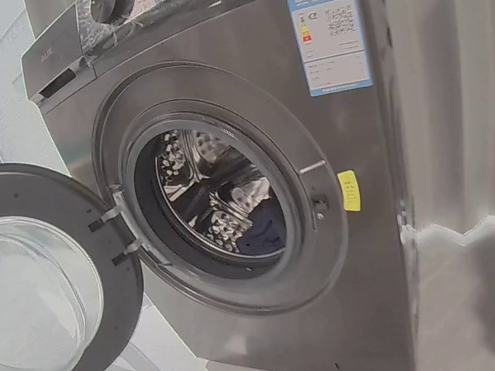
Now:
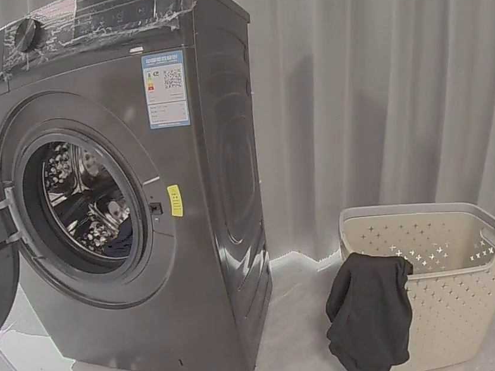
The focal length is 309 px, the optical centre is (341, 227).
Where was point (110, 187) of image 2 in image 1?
[234, 172]
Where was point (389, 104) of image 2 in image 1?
out of view
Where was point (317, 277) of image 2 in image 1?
[466, 253]
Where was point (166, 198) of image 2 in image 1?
[336, 189]
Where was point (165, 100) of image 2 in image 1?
[331, 53]
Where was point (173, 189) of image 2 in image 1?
[346, 176]
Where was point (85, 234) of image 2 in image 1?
[210, 229]
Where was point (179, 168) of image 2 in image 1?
[357, 147]
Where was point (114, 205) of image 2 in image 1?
[238, 191]
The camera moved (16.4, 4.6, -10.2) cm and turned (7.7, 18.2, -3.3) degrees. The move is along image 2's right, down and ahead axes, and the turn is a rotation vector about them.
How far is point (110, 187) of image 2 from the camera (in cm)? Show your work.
Same point in image 1: (234, 172)
Lens distortion: too large to triangulate
Estimated depth ≈ 76.8 cm
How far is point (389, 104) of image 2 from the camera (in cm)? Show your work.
Same point in image 1: out of view, so can't triangulate
Estimated depth ≈ 91.2 cm
